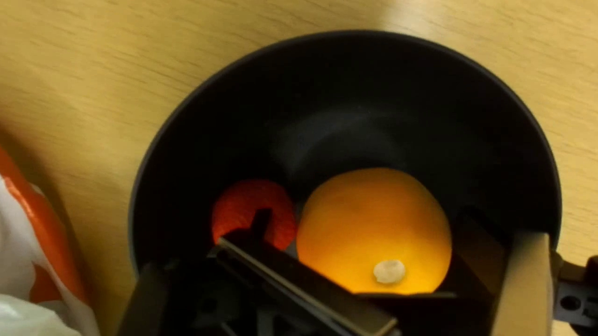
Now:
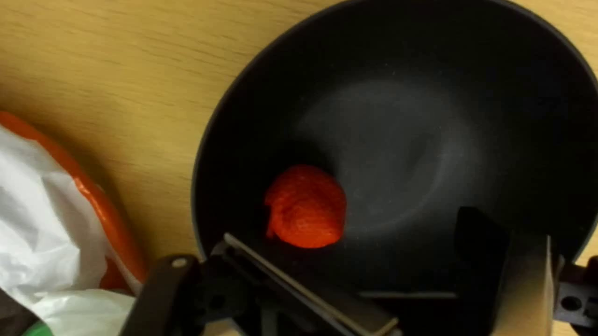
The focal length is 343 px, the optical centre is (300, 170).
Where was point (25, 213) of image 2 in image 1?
out of view
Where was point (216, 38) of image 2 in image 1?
[180, 65]
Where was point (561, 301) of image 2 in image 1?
on the gripper
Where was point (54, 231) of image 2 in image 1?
out of view
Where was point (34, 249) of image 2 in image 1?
out of view
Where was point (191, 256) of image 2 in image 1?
on the gripper
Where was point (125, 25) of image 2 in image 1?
[89, 42]
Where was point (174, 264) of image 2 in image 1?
on the gripper
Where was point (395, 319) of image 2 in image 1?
on the gripper
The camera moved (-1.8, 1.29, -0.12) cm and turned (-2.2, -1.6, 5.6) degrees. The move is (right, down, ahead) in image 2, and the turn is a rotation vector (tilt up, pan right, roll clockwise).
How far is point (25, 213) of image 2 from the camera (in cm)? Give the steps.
Match in image 1: out of view, so can't triangulate
Depth ≈ 16.1 cm
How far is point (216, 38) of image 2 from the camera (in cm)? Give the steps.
Match in image 1: (180, 65)
Lens distortion: small
Corrected for the turn = (180, 65) rotated by (2.2, 1.6, -5.6) degrees = (179, 63)
Shift in x = 179 - 216 = -37 px
Pixels from centre = 179 - 300 = -121 px
Depth = (focal length × move right - pixels from centre × move ahead) / shift = (343 × (-1.8) - (-121) × (-0.12)) / (-37) = (-617.4 - 14.52) / (-37) = -631.92 / (-37) = 17.1 cm
